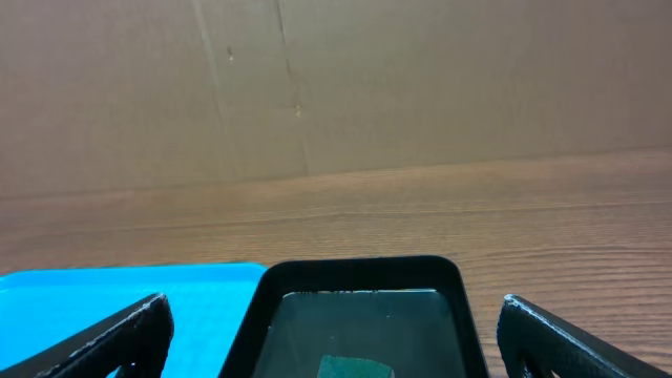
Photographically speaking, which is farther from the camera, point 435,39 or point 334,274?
point 435,39

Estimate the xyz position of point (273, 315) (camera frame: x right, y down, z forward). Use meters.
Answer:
(-0.059, 0.127, 0.338)

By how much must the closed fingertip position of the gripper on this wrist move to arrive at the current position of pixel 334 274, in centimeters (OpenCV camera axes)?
(0.2, 5.4, 25.5)

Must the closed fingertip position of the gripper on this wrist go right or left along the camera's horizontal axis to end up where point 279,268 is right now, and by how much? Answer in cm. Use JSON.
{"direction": "left", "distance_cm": 5.4}

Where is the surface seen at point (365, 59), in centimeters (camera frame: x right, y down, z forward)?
(5.4, -21.1, 55.9)

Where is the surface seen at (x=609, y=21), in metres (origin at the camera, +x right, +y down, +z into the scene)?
(0.403, -0.242, 0.492)

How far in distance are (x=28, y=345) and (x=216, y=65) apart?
466 mm

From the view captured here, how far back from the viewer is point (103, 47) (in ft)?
2.009

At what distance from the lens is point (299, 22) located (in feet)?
1.806

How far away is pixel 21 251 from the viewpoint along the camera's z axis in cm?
55.8

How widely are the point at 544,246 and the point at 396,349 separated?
8.52 inches

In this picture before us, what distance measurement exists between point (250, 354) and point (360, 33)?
0.480 meters

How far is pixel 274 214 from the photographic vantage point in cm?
53.9

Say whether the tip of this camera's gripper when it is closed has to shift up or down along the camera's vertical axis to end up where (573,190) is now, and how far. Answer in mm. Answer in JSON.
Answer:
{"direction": "up", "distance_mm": 31}

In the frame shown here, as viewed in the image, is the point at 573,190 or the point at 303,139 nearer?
the point at 573,190

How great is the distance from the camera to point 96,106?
0.663m

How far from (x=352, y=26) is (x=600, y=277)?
1.527ft

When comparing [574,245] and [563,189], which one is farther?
[563,189]

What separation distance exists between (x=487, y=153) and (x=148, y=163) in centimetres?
66.1

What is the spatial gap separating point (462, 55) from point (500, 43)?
0.057 meters

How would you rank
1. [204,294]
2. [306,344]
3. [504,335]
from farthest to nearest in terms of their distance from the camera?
[204,294] > [306,344] > [504,335]

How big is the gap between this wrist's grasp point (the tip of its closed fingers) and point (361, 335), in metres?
0.232

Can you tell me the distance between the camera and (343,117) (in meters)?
0.605

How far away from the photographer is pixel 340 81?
22.82 inches

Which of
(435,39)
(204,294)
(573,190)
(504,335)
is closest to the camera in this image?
(504,335)

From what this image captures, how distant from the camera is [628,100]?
1.740 ft

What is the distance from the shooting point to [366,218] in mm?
488
